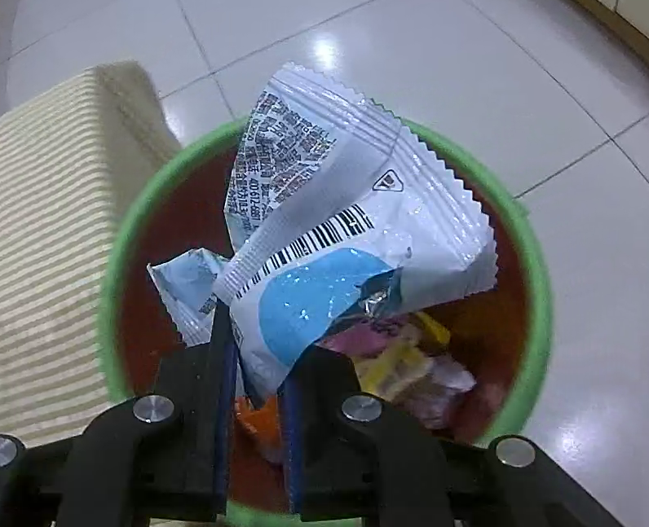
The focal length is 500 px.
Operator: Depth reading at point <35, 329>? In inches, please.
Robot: About 12.2 in.
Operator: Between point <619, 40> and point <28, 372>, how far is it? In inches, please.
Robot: About 45.8 in.
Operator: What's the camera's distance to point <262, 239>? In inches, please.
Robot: About 4.1 in.
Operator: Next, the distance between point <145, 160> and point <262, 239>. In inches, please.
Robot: About 16.2 in.
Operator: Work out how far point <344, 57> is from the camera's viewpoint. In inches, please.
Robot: About 38.9 in.
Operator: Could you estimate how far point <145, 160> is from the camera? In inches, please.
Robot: About 18.5 in.
